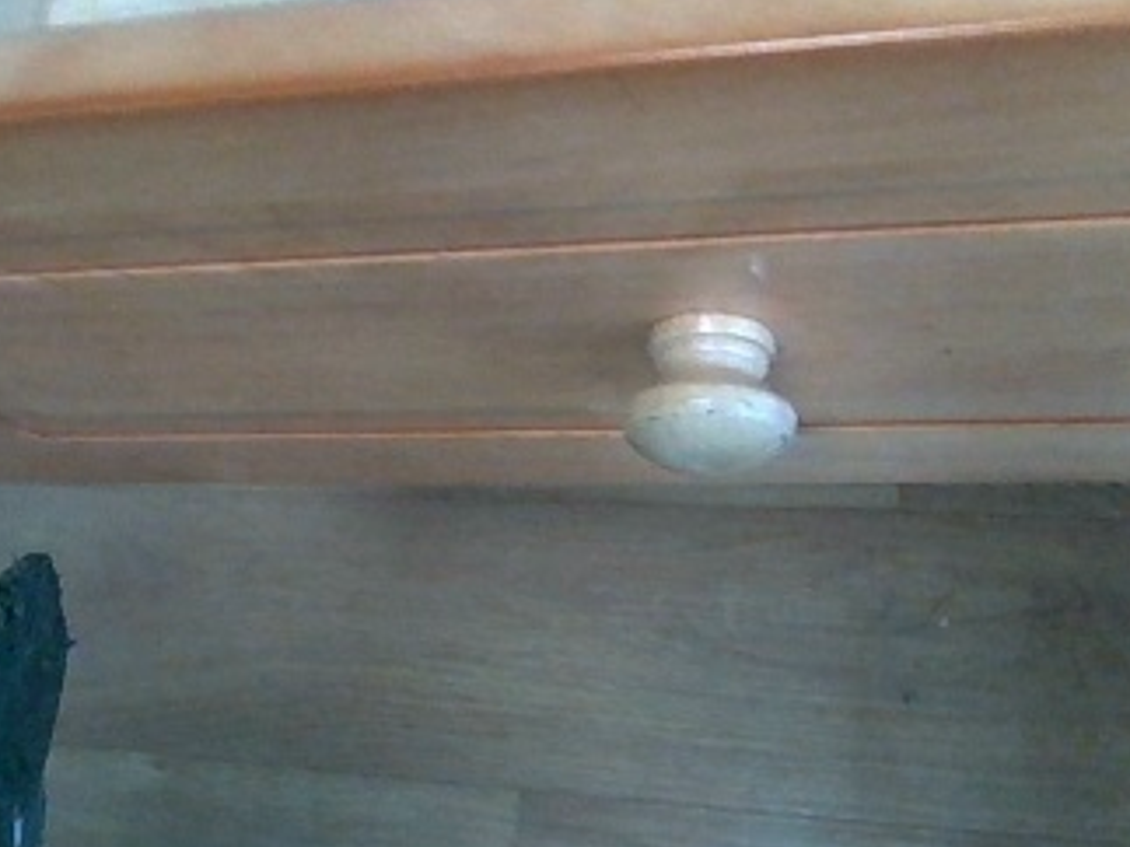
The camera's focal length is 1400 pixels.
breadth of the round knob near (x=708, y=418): 1.8 centimeters
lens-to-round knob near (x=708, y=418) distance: 18.9 centimeters
